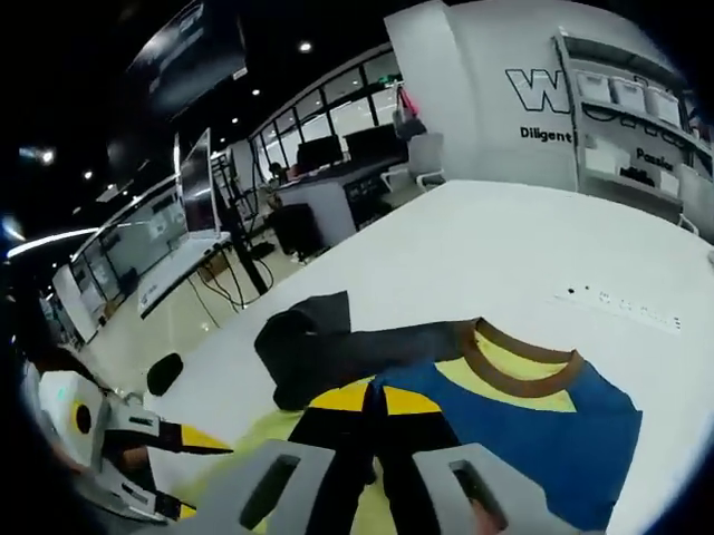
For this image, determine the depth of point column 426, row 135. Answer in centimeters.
about 177.1 centimeters
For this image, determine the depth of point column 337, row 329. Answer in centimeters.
about 30.1 centimeters
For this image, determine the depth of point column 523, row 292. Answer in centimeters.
about 27.2 centimeters
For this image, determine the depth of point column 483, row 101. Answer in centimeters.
about 160.9 centimeters
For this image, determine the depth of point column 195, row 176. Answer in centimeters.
about 40.9 centimeters
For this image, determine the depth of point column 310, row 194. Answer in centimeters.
about 211.9 centimeters
